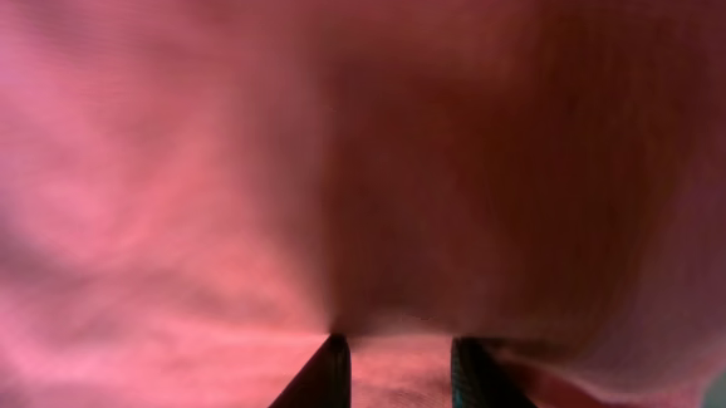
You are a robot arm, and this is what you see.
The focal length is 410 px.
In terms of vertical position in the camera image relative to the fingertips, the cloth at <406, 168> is further up.
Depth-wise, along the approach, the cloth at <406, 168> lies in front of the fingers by 0.3 in.
